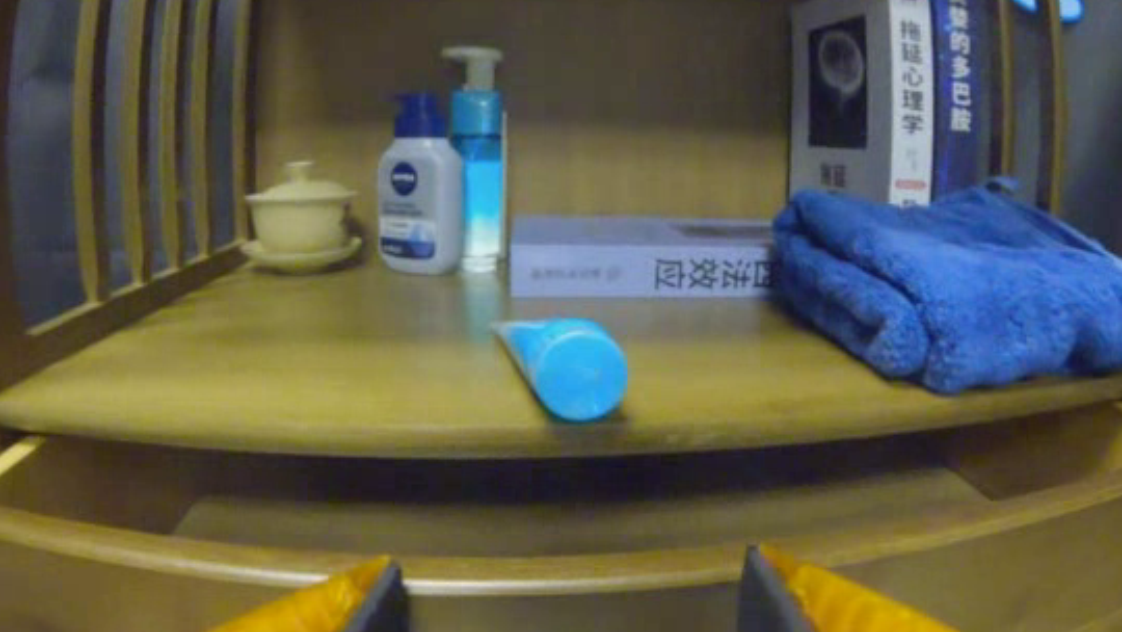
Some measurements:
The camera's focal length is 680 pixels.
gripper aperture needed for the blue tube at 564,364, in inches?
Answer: 1.4 in
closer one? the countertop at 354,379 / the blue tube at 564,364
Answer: the blue tube
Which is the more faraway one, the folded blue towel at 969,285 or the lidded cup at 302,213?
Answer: the lidded cup
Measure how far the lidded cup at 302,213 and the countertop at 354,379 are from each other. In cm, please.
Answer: 23.3 cm
